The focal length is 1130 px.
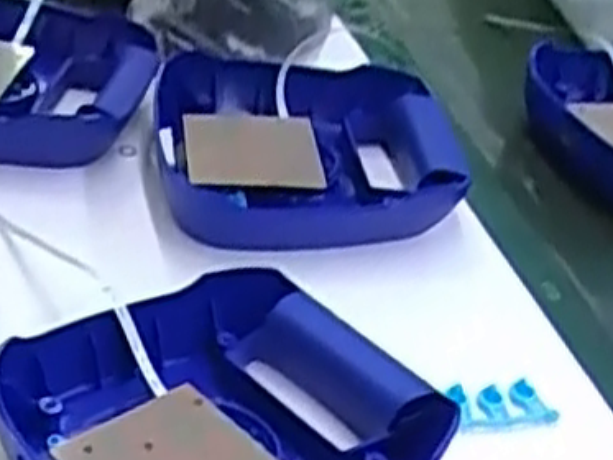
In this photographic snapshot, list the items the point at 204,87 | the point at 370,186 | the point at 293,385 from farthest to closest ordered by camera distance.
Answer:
1. the point at 204,87
2. the point at 370,186
3. the point at 293,385

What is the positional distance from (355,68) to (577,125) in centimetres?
14.8

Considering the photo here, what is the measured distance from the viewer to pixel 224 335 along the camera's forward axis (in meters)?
0.54

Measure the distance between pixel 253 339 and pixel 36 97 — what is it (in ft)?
0.84

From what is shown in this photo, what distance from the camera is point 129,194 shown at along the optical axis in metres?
0.70

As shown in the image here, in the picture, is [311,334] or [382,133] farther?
[382,133]

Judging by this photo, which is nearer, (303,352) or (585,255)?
(303,352)

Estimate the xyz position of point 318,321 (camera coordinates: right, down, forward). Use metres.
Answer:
(0.005, 0.044, 0.547)

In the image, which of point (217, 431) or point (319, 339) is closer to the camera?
point (217, 431)

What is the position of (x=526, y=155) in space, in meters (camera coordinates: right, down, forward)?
(0.148, -0.050, 0.804)

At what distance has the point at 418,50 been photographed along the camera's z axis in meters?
0.93

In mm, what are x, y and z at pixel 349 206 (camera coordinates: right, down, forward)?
(23, -13, 664)

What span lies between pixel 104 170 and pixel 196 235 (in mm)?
85

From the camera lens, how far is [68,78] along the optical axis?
74.1 centimetres

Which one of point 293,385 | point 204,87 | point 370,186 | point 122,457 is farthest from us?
point 204,87

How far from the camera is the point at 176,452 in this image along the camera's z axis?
18.82 inches

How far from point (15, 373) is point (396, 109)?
0.34 m

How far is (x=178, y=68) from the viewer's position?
73.0 centimetres

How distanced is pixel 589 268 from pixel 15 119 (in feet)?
1.17

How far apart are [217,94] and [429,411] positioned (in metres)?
0.31

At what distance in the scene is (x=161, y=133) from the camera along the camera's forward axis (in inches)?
26.54

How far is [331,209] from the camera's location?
658mm

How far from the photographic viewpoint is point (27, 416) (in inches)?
18.50
